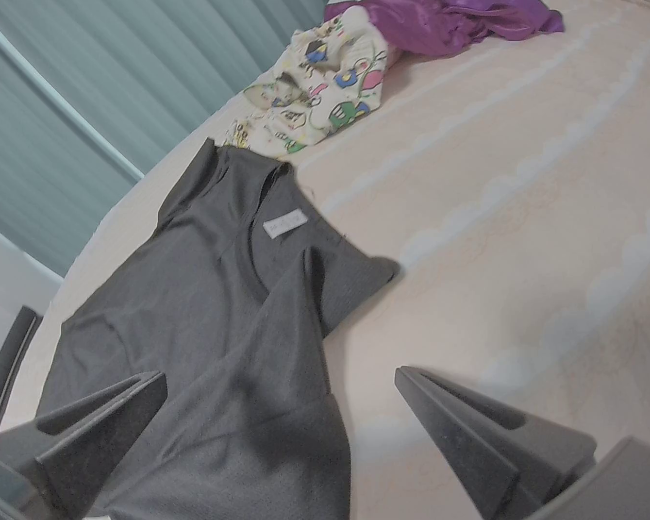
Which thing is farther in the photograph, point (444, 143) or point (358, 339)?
point (444, 143)

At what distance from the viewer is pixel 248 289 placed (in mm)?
173

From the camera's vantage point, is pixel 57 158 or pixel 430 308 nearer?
pixel 430 308

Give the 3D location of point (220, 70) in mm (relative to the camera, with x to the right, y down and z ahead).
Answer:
(-559, -1107, 1144)

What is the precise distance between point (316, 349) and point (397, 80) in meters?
0.316

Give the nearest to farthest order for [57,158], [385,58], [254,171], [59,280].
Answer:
[385,58] → [254,171] → [57,158] → [59,280]

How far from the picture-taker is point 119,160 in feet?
4.079

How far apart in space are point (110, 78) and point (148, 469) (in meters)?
1.816

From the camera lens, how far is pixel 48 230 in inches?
50.06

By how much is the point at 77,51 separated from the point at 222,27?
2.902ft

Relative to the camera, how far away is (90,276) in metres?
0.506

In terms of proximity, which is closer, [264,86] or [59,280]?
[264,86]

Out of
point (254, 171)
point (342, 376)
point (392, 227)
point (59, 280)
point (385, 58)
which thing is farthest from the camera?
point (59, 280)

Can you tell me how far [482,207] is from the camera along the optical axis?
131 mm

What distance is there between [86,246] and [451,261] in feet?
4.980

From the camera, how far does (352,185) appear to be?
19.3 centimetres

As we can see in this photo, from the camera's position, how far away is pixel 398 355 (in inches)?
4.30

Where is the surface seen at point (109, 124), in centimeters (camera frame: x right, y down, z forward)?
(-130.4, -86.0, 107.2)

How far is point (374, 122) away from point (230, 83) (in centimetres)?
146.2

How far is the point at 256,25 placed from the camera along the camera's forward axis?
1.045m

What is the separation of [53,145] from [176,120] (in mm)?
928

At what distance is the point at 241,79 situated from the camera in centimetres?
122.5

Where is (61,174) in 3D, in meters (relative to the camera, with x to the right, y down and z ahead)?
(-1.813, -0.602, 1.098)
